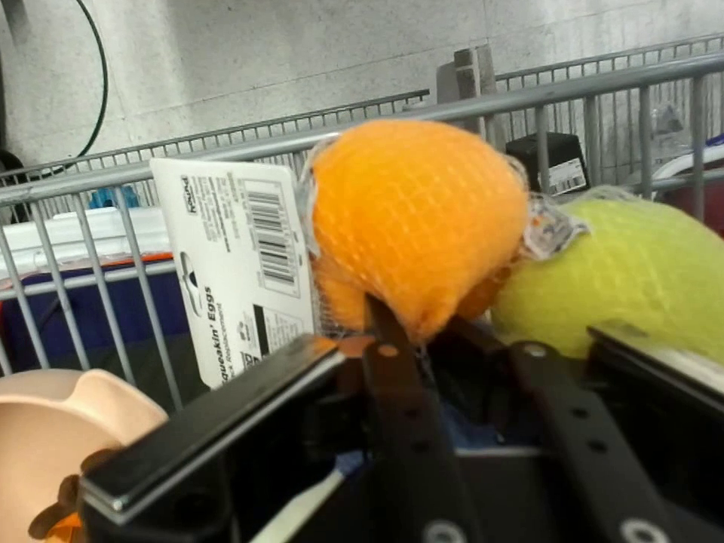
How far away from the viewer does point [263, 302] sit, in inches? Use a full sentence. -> Along the camera's viewing axis, point [263, 302] is 8.3 in out.
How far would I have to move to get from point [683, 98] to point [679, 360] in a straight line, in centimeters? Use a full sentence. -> In the real scene, point [683, 98] and point [679, 360] are separated by 87.6 cm, point to point.
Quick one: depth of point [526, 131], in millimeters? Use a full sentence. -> The depth of point [526, 131] is 857 mm.
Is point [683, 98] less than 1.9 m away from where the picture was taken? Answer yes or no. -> yes
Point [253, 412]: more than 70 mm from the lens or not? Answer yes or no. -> yes
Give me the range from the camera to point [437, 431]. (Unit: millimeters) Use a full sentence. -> The distance from the camera to point [437, 431] is 93 mm.
